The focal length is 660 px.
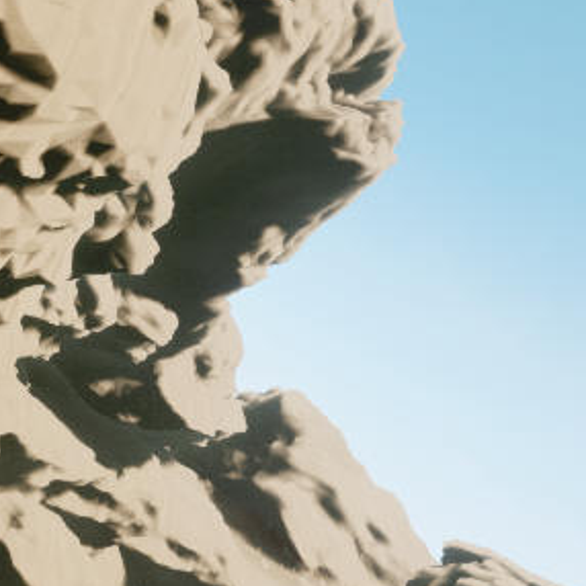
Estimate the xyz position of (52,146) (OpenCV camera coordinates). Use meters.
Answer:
(-5.90, -3.59, 15.07)

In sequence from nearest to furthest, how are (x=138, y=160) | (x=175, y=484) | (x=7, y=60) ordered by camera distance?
(x=7, y=60) < (x=138, y=160) < (x=175, y=484)

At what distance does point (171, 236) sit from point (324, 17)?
18756 mm

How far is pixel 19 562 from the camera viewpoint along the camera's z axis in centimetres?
3735

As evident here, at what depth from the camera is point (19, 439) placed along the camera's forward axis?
121 feet

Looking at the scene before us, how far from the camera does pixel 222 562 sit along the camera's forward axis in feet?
198

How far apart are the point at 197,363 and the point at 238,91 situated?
30.5 meters

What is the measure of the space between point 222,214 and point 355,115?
11591 mm

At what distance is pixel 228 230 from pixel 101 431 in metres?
20.6

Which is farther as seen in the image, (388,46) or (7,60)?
(388,46)

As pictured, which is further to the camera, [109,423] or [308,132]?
[109,423]

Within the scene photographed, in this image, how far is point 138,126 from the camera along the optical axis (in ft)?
55.7

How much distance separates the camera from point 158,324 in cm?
4701

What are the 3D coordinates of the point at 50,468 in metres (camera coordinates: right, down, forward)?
(-15.38, 10.55, 42.43)

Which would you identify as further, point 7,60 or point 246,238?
point 246,238

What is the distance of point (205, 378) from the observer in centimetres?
6084

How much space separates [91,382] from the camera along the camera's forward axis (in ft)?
170

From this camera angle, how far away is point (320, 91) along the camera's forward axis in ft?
145

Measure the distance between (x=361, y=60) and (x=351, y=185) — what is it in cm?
924

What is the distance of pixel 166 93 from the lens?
745 inches

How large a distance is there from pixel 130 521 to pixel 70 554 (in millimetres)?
12027

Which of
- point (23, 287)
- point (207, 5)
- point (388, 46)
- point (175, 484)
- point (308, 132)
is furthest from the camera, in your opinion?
point (175, 484)

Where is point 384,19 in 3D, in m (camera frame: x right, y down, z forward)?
(6.52, -19.60, 45.08)
